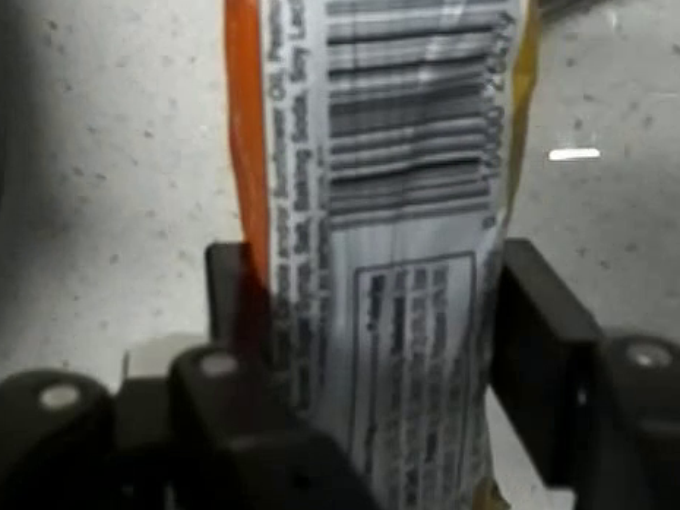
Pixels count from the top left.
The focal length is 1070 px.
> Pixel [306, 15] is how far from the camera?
approx. 13.2cm
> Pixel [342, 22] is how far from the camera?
approx. 13.2cm
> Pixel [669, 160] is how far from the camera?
approx. 29.8cm
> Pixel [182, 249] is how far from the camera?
approx. 30.6cm
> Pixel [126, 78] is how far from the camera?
approx. 29.2cm
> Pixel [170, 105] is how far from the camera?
approx. 29.4cm
